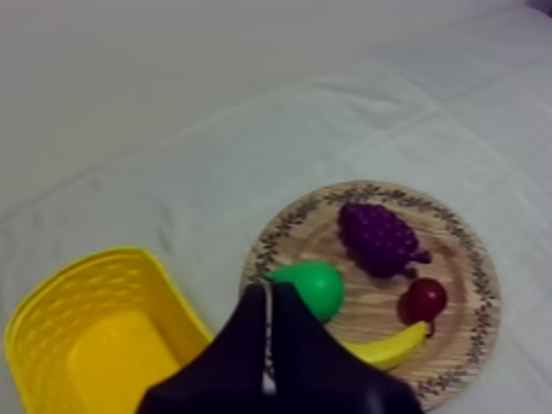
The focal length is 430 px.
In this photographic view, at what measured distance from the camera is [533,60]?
0.848m

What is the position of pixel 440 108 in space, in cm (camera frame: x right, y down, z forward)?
(29.9, -17.8, 72.0)

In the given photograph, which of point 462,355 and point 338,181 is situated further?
point 338,181

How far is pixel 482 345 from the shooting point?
0.448 meters

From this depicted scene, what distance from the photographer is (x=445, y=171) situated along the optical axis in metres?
0.626

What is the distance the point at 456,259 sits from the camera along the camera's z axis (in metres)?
0.523

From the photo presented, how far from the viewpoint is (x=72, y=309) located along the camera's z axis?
17.41 inches

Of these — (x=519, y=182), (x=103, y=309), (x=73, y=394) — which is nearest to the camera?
(x=73, y=394)

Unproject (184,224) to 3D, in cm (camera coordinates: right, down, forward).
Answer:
(-12.4, 2.3, 57.3)

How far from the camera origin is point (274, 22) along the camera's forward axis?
0.662m

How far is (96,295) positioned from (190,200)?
200 millimetres

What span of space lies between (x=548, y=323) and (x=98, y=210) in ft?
2.132

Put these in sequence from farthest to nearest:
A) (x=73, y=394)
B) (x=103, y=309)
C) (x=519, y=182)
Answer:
(x=519, y=182), (x=103, y=309), (x=73, y=394)

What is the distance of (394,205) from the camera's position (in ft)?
1.890

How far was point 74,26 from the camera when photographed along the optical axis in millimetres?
488

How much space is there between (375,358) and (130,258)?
27.9cm

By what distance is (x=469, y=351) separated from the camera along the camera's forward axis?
1.463 feet

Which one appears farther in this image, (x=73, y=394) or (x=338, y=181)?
(x=338, y=181)

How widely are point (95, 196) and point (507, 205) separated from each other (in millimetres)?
627

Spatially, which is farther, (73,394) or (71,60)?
(71,60)

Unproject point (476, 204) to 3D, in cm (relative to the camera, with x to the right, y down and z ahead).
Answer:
(29.8, -0.4, 58.5)

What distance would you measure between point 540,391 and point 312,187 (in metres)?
0.421

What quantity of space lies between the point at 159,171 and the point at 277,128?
0.201m
